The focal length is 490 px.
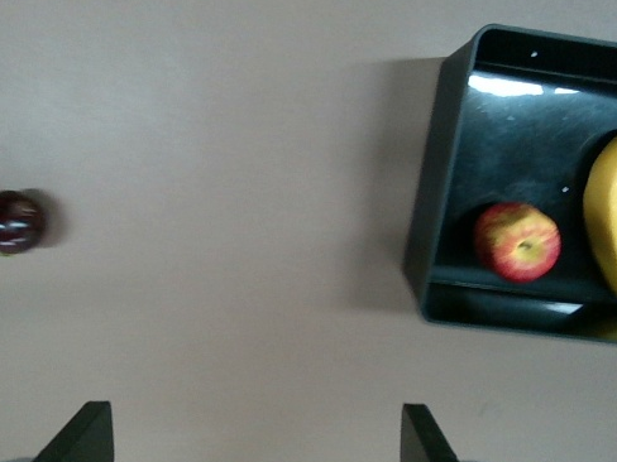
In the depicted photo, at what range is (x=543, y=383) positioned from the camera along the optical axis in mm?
554

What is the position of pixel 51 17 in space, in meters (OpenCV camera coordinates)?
(-0.237, -0.197, 0.443)

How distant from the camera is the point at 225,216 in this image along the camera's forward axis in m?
0.49

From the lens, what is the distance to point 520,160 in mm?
498

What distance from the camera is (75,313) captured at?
1.662ft

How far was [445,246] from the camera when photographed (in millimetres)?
514

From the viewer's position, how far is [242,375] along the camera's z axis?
533mm

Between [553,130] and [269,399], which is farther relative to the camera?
[269,399]

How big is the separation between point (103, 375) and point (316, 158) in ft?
1.09

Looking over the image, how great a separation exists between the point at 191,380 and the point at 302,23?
15.19 inches

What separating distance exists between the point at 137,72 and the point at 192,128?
0.236 feet

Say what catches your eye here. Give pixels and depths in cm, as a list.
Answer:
- maroon fruit (12, 221): 43.1 cm
- box (435, 188): 42.2 cm

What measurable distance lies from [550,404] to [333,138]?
391 millimetres

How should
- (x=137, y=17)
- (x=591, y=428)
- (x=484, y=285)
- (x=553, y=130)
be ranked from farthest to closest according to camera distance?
(x=591, y=428) > (x=484, y=285) > (x=553, y=130) > (x=137, y=17)

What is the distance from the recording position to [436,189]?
1.382 ft

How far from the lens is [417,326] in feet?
1.74

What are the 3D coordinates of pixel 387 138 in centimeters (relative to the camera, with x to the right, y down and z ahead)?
(7.7, -9.1, 48.6)

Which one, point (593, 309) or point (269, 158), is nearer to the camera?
point (269, 158)
